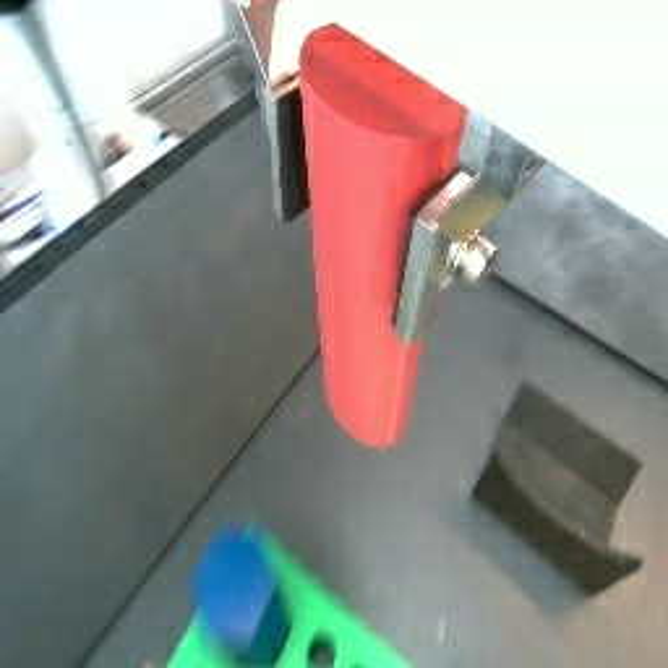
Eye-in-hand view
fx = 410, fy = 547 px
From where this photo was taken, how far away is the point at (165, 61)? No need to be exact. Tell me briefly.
About 76 cm from the camera.
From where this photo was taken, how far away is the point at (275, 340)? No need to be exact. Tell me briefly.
About 46 cm from the camera.
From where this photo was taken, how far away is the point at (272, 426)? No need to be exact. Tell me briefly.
About 45 cm from the camera.
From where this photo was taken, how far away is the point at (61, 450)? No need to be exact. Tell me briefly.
About 34 cm from the camera.
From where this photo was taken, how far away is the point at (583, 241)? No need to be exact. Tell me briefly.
About 49 cm from the camera.
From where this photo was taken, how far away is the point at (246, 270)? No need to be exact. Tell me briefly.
About 44 cm from the camera.
